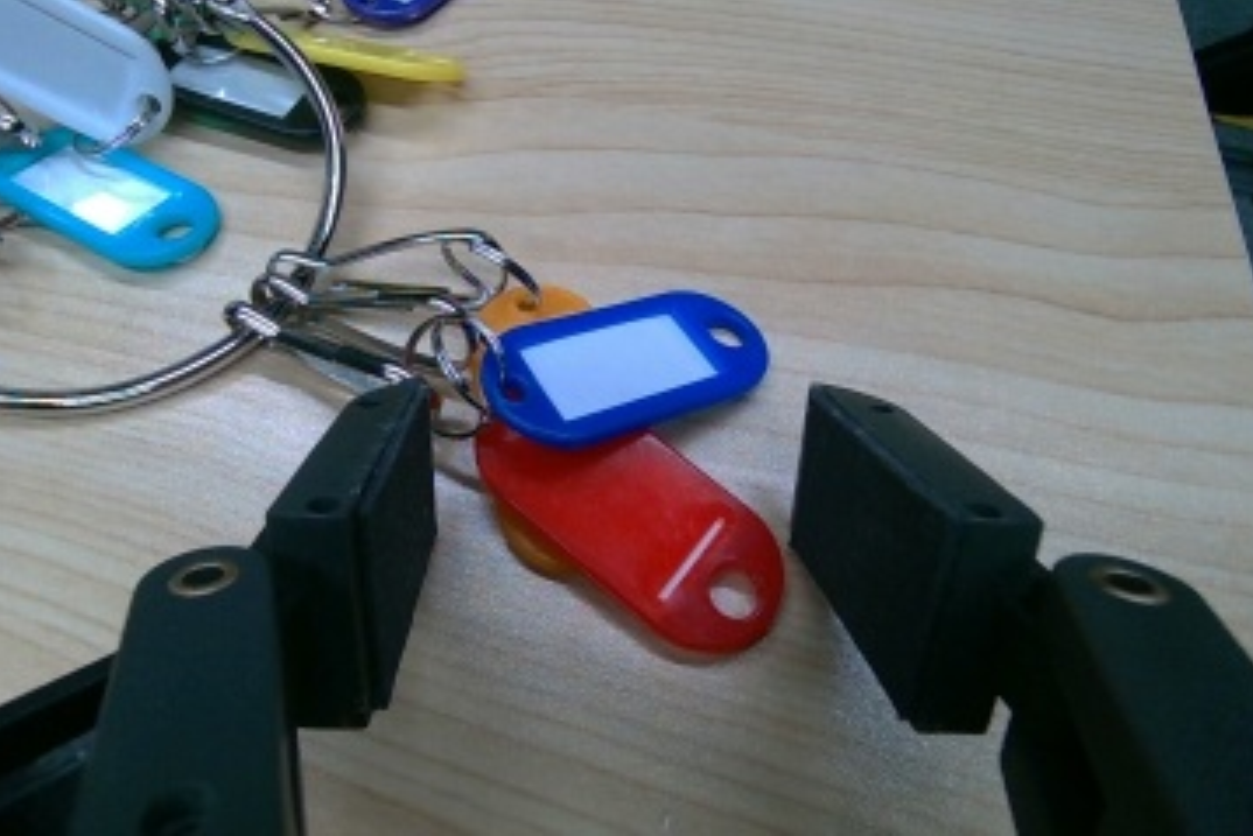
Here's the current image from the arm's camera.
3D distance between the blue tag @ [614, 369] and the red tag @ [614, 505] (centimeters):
2.1
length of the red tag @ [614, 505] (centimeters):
4.6
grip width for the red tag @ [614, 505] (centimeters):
2.1
